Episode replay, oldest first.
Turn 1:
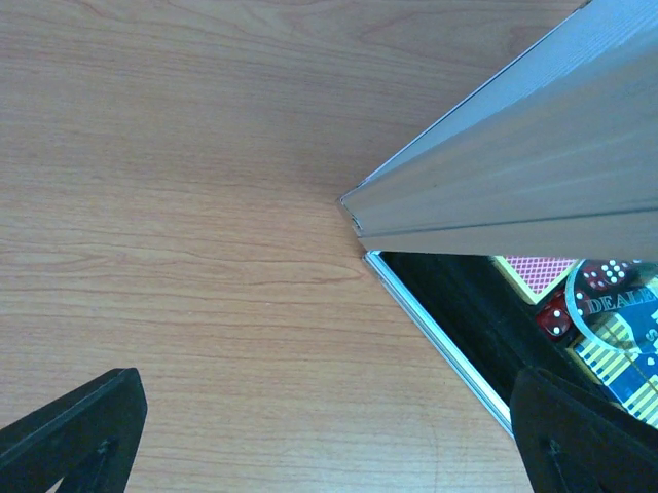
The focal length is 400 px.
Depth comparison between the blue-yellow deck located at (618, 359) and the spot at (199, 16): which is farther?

That's the spot at (199, 16).

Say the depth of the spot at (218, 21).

Around 10.7in.

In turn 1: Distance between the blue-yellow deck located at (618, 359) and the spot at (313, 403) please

Close to 6.9in.

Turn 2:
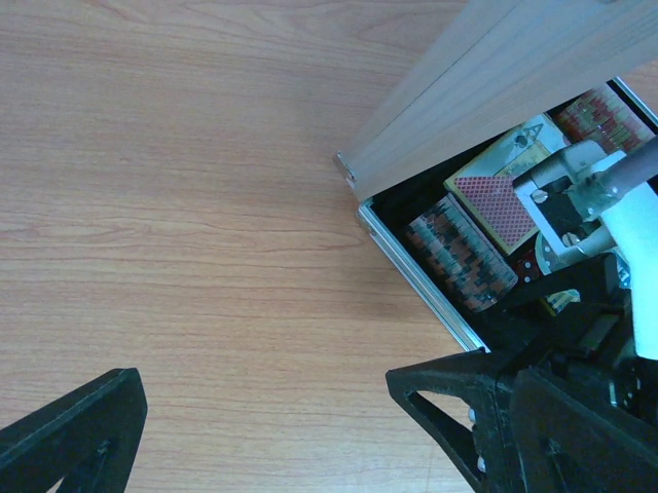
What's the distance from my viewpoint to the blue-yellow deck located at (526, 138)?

Somewhere near 10.7in.

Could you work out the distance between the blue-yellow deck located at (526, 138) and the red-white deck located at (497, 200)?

Approximately 2.0in.

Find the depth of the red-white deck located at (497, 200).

Roughly 10.4in.

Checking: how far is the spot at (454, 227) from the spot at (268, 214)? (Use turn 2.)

I get 4.9in.

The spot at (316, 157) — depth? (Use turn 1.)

Looks like 10.3in.

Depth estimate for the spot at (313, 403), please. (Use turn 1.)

Somewhere near 9.3in.

